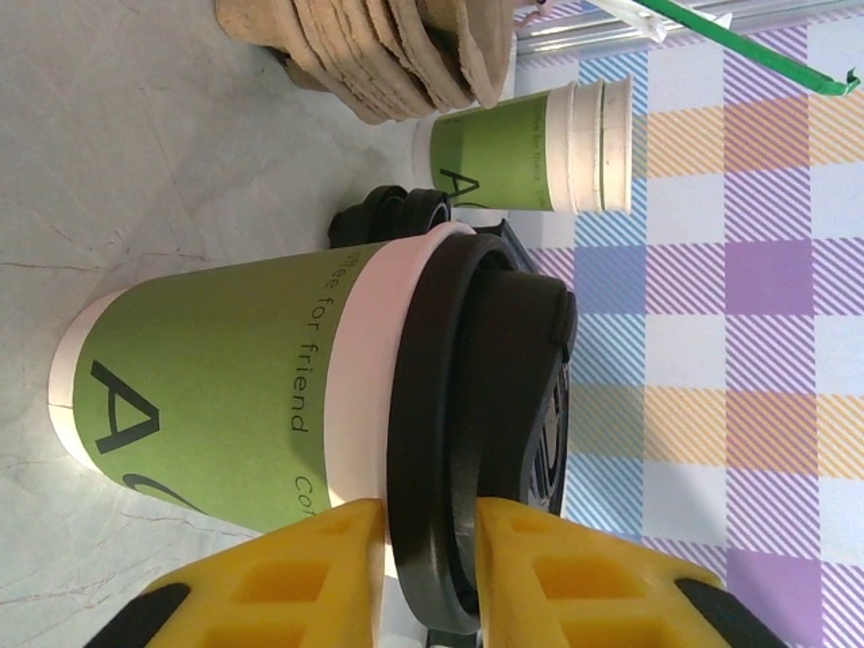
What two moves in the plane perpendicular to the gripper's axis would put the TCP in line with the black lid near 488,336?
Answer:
It's 11 millimetres to the right and 26 millimetres up in the gripper's frame.
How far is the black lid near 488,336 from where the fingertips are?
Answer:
Looks like 36 millimetres.
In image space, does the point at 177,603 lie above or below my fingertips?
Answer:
In the image, the point at 177,603 is below the fingertips.
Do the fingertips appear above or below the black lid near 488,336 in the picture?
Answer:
In the picture, the fingertips are below the black lid near 488,336.
